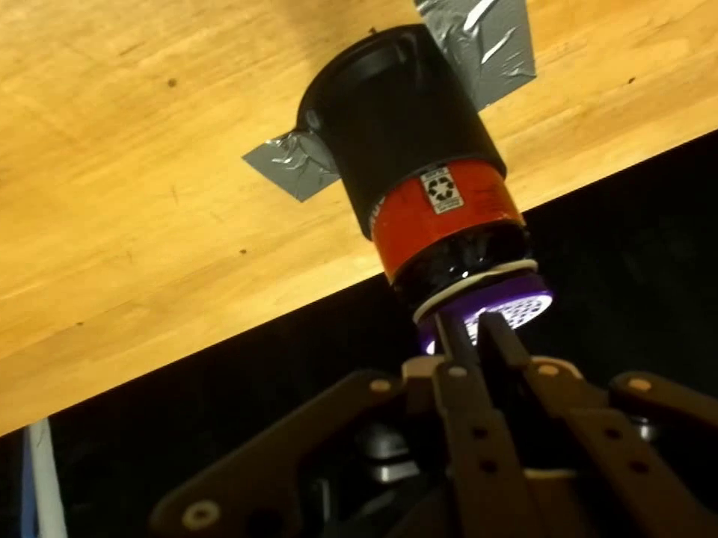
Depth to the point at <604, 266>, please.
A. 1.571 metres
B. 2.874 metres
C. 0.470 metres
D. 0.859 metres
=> D
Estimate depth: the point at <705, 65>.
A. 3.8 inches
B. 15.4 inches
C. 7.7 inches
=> B
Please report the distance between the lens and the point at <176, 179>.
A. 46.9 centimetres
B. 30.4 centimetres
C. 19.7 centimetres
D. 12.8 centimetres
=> B
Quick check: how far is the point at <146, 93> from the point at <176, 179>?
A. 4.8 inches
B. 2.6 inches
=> B
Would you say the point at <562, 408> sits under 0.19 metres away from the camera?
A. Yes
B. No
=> A
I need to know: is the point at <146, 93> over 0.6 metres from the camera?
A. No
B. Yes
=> A
